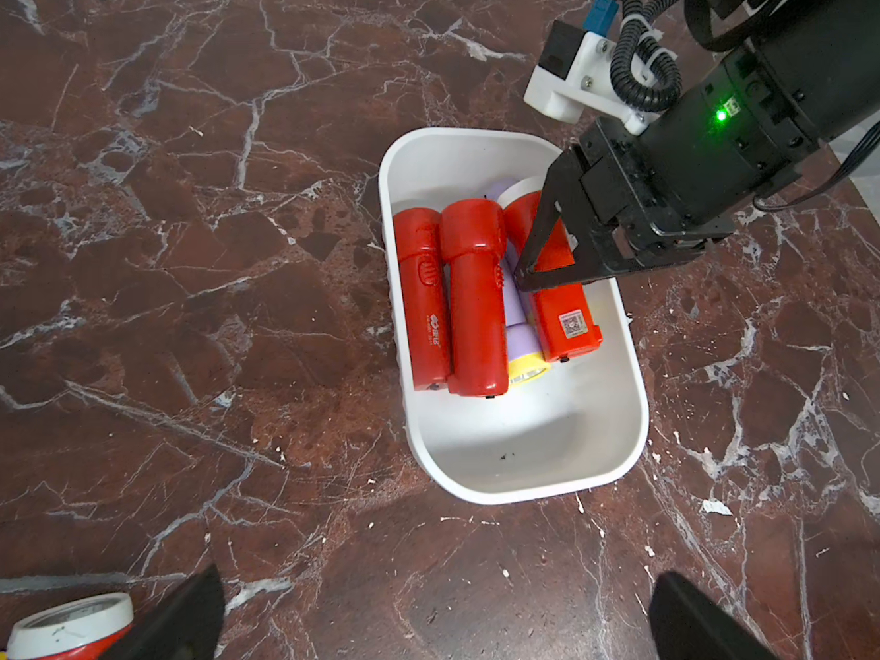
The gap between the jaw tips and the red flashlight near [470, 231] is about 23.2 cm.
From the hand's current position, the white storage box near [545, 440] is to the right.
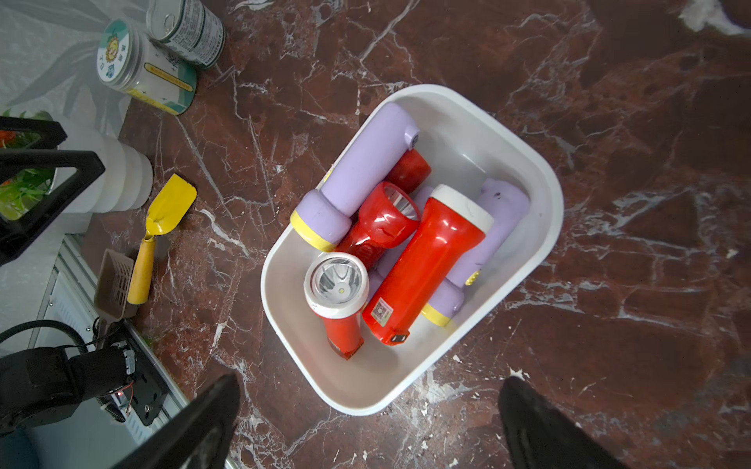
The gap between the jaw tips and the red flashlight near [455, 227] is about 11.7 cm.
From the hand's current position, the yellow-handled spatula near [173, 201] is to the left.
